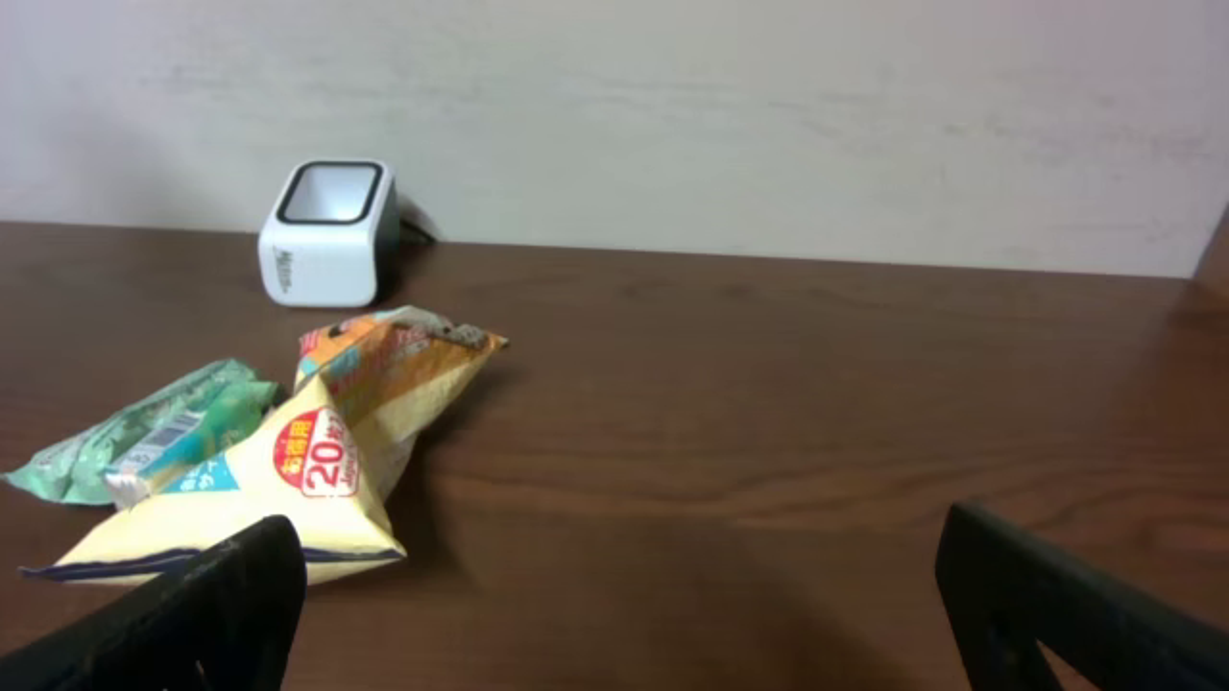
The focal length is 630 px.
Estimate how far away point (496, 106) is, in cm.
54.7
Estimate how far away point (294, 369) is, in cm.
41.9
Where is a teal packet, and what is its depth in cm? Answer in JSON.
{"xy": [198, 434], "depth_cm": 28.8}
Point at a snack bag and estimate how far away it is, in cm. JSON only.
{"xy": [289, 473], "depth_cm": 22.8}
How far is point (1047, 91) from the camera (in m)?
0.521
